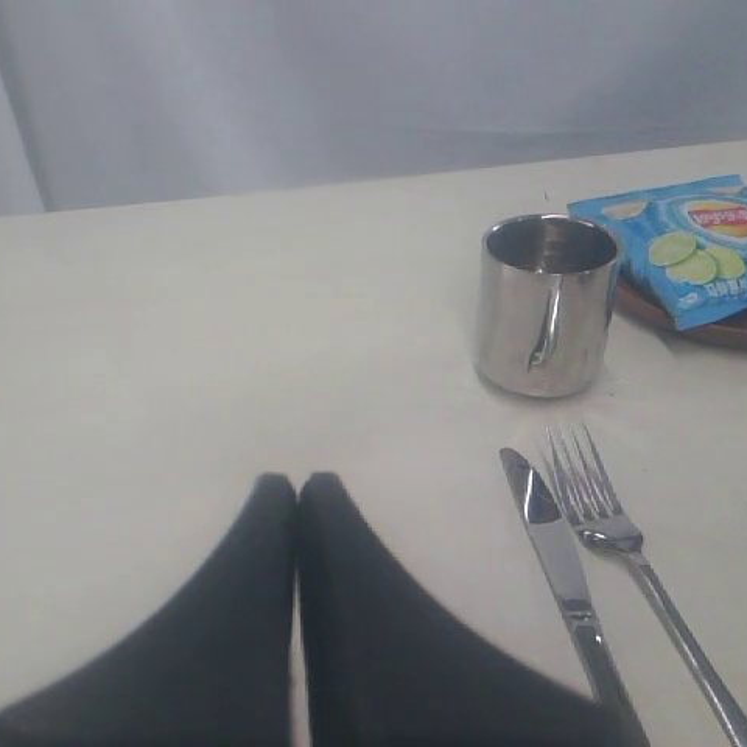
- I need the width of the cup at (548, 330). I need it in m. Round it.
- Something like 0.06 metres.
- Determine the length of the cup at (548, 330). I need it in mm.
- Looks like 103 millimetres.
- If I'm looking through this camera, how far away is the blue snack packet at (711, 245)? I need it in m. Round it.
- It's about 0.44 metres away.
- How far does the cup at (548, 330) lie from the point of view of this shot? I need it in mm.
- Close to 390 millimetres.
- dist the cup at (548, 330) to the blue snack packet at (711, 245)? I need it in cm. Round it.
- Around 13 centimetres.
